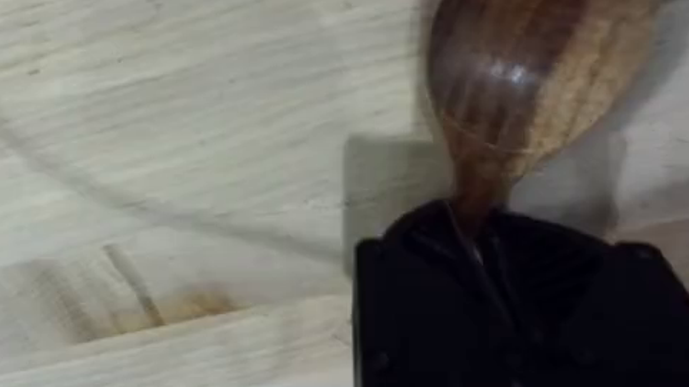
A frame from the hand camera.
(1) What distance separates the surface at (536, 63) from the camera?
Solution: The depth is 17.0 cm.
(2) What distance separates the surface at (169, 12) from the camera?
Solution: The depth is 17.3 cm.
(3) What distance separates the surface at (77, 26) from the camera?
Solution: The depth is 17.5 cm.
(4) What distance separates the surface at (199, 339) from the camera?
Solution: The depth is 23.6 cm.
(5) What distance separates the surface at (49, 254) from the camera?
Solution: The depth is 21.5 cm.
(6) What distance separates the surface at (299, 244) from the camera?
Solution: The depth is 21.4 cm.
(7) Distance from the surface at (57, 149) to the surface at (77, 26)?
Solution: About 4.8 cm apart.
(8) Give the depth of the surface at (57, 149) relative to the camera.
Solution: I'd say 19.5 cm.
